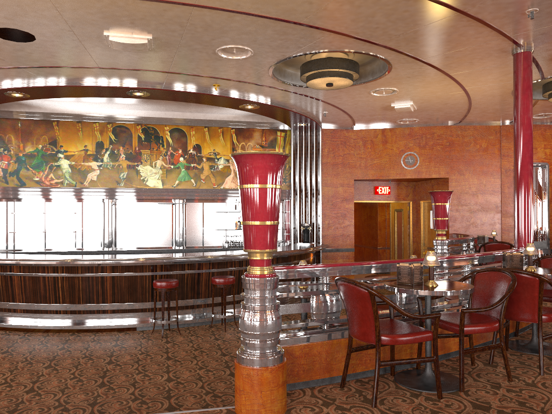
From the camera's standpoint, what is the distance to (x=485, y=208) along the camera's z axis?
33.3 feet

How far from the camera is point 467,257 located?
14.4ft

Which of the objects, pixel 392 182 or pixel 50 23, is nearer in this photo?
pixel 50 23

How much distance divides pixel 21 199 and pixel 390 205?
846cm

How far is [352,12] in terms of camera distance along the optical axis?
4634mm

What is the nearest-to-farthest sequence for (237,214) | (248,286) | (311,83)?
(248,286) < (311,83) < (237,214)

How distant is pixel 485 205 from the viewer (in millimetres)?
10131

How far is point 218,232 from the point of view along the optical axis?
1039cm

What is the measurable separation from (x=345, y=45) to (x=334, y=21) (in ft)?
2.25

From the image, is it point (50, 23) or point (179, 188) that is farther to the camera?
point (179, 188)

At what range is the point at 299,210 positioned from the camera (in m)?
10.4

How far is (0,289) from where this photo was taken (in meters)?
7.07

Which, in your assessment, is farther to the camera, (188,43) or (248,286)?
(188,43)

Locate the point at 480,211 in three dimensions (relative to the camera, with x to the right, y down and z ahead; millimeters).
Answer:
(4337, -55, 10134)

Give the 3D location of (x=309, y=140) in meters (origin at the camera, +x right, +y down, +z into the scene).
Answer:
(0.72, -1.60, 10.42)

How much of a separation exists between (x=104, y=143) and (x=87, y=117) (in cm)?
60

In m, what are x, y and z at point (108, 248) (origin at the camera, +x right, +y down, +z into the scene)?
(-3.38, 0.71, 9.66)

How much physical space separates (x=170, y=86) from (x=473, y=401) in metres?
5.91

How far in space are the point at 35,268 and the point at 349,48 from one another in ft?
17.3

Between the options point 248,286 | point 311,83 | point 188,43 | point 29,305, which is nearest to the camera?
point 248,286

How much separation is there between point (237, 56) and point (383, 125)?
5237 mm

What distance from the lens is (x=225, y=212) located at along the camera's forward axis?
34.2 feet

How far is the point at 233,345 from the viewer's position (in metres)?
6.07
